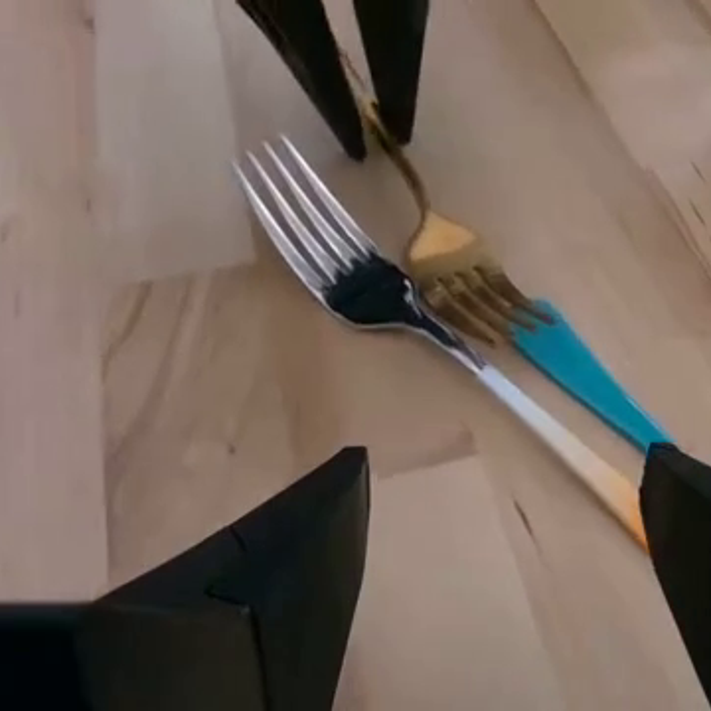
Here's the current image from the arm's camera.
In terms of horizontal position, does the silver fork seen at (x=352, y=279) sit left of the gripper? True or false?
true
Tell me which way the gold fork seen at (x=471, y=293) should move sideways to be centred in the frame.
left
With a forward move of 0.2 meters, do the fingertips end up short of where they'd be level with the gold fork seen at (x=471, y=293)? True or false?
false
